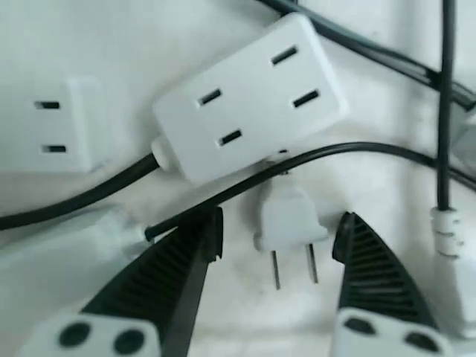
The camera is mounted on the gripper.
The camera's distance to the socket block at [253, 97] comes out to 9.5 centimetres.
The camera's distance to the loose plug at [289, 212] comes out to 11.3 centimetres.
The socket block at [253, 97] has a width of 3.0 centimetres.
Lengthwise, the socket block at [253, 97] comes in at around 5.1 centimetres.
